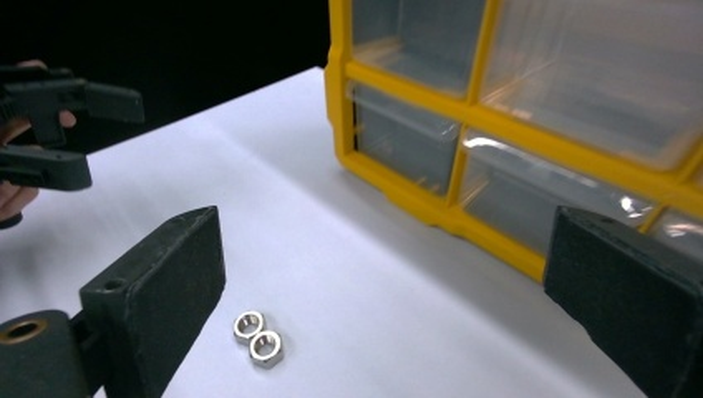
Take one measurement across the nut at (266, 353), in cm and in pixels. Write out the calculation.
Physical size ≈ 2.3 cm
Edge pixels: (266, 330), (266, 367)
Size in pixels = 367 - 330 = 37 px
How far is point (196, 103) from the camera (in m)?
1.282
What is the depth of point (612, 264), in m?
0.074
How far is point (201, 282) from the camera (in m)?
0.082
